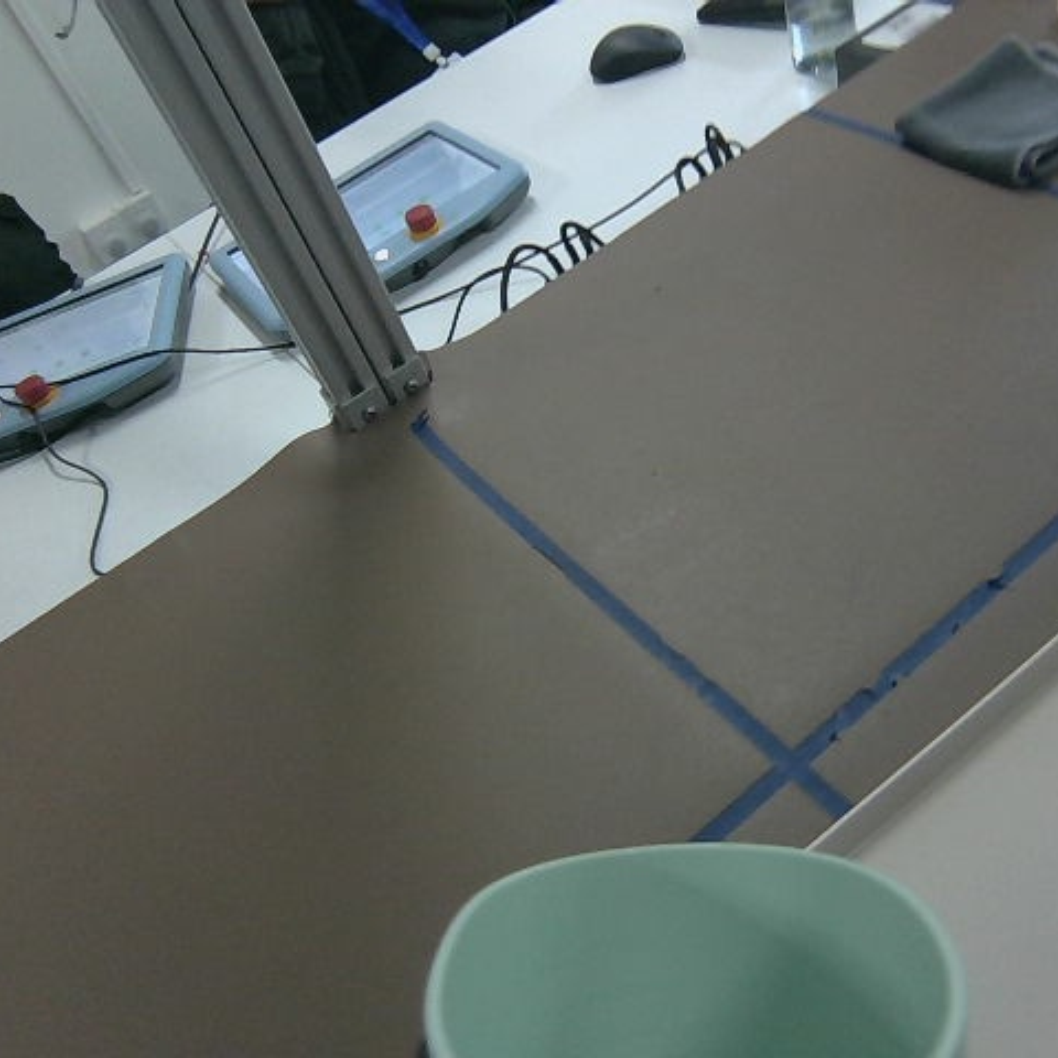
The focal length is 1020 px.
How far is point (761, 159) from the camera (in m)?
0.776
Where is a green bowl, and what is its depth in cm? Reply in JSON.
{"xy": [858, 968], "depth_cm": 18.3}
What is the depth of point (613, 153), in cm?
105.6
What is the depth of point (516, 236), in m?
0.987
